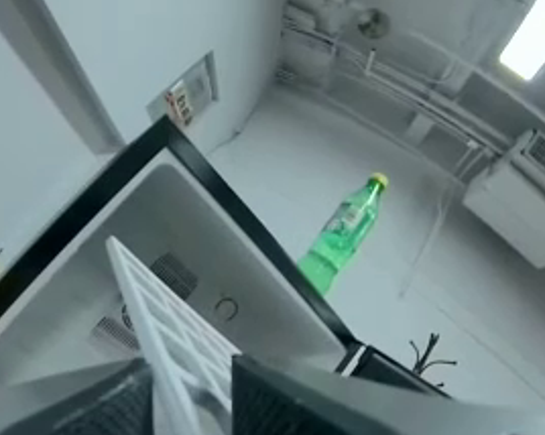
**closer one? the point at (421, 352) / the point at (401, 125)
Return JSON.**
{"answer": "point at (421, 352)"}

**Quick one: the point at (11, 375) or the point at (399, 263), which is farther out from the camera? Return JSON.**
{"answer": "point at (399, 263)"}

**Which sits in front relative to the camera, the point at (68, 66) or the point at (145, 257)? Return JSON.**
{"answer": "point at (145, 257)"}

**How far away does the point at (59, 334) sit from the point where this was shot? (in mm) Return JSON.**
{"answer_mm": 374}

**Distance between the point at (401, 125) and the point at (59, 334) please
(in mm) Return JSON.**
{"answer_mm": 2491}

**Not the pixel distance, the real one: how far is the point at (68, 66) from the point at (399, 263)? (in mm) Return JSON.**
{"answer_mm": 2199}

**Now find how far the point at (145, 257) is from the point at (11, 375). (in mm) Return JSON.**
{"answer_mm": 289}

